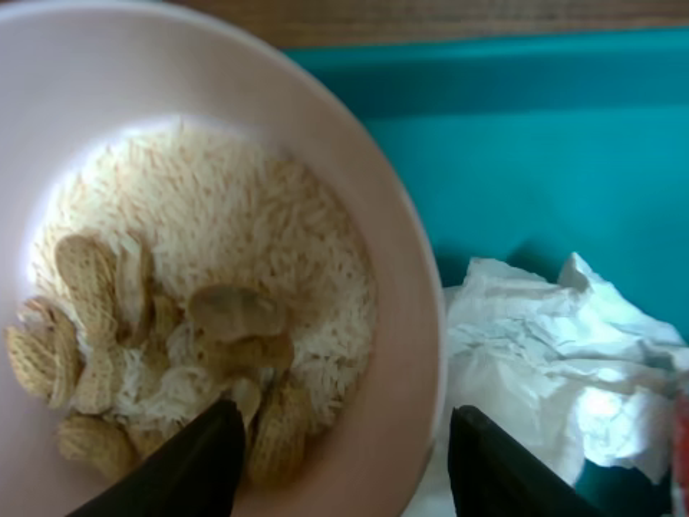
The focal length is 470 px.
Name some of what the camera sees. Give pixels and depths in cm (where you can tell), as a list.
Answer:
- flat teal plastic tray (576,160): 11.8 cm
- rice bowl (368,203)

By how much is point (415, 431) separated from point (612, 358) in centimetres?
5.4

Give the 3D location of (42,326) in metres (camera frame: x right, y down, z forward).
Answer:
(-0.078, 0.018, 0.119)

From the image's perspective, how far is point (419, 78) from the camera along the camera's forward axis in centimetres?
10.8

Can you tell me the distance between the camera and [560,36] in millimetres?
102

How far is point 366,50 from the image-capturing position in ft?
0.34

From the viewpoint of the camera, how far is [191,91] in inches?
4.06

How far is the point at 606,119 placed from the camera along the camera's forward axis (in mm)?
116

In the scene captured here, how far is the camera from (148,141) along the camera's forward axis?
117 millimetres

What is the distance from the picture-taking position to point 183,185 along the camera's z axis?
11.6 centimetres

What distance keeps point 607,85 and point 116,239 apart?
12.5cm

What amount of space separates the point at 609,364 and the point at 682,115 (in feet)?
0.21

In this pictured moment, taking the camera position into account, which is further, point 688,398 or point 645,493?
point 645,493

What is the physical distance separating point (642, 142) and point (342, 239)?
0.261ft

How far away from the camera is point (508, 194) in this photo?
12.0 centimetres

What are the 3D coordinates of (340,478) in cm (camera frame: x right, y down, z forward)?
(-0.1, 5.0, 10.5)

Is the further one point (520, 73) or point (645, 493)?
point (645, 493)
